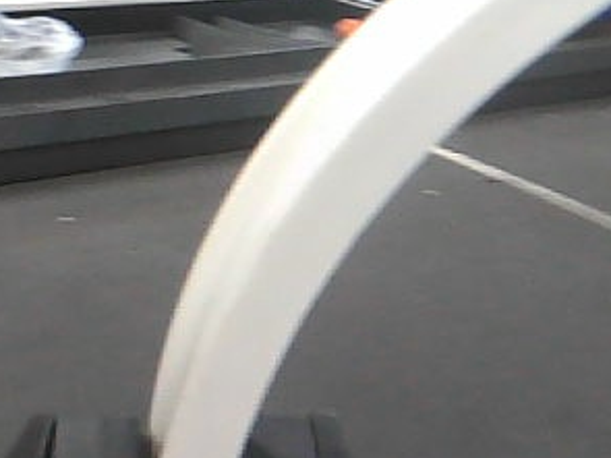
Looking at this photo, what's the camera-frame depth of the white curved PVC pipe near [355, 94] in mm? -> 94 millimetres.
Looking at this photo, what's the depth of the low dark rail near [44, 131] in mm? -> 1073 millimetres.
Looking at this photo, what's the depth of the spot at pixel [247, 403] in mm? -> 95 millimetres.
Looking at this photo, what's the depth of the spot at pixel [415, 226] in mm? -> 1045 millimetres.
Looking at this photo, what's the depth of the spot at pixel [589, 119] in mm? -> 1452 millimetres.
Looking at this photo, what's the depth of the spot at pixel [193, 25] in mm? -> 1862 millimetres.
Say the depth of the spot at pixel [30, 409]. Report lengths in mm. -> 683 millimetres.
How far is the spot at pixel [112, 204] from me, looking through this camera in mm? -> 1027 millimetres.
